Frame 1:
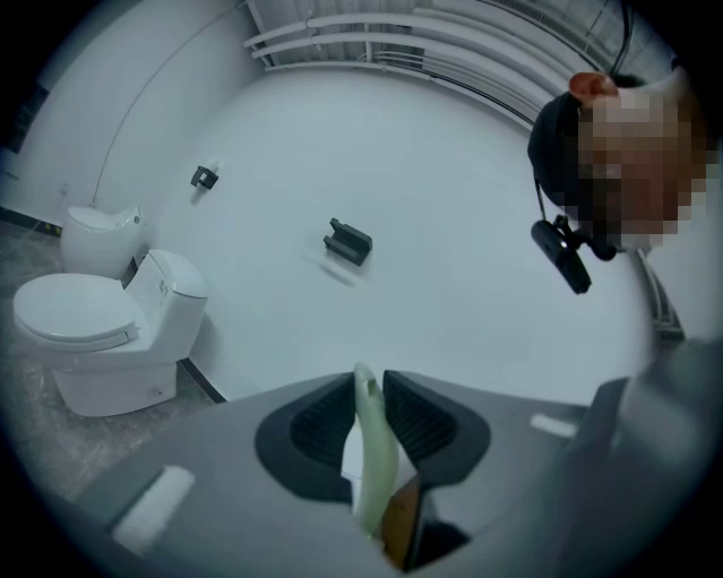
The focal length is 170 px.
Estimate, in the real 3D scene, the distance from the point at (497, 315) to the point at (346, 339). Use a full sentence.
The distance from the point at (497, 315) to the point at (346, 339) is 62.9 cm.
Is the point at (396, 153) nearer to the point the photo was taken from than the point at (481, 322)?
No
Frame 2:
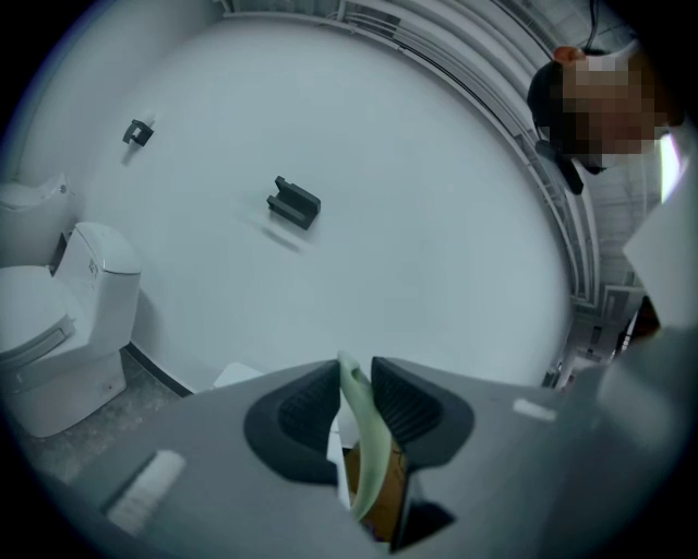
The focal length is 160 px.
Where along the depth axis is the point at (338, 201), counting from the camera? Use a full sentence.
From where the picture was taken, the point at (338, 201) is about 60.3 cm away.
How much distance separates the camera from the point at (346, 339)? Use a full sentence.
Relative to the camera, the point at (346, 339) sits at a depth of 64.8 cm.
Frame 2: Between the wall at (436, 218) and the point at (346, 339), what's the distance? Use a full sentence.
In the real scene, the wall at (436, 218) and the point at (346, 339) are separated by 67.6 cm, point to point.
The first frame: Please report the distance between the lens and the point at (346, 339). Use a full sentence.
The scene depth at the point at (346, 339) is 64.4 cm.
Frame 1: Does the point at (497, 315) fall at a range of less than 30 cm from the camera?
No
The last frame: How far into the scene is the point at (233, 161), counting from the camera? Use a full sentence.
Seen from the camera, the point at (233, 161) lies at a depth of 49.8 cm.
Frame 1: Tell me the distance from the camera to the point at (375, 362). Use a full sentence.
The point at (375, 362) lies at roughly 62.4 cm from the camera.
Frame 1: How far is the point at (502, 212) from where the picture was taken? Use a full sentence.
Relative to the camera, the point at (502, 212) sits at a depth of 63.0 cm.
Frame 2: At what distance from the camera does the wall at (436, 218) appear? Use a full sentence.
The camera sees the wall at (436, 218) at a depth of 69.5 cm.
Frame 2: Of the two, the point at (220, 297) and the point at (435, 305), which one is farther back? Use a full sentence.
Of the two, the point at (220, 297) and the point at (435, 305), the farther is the point at (435, 305).
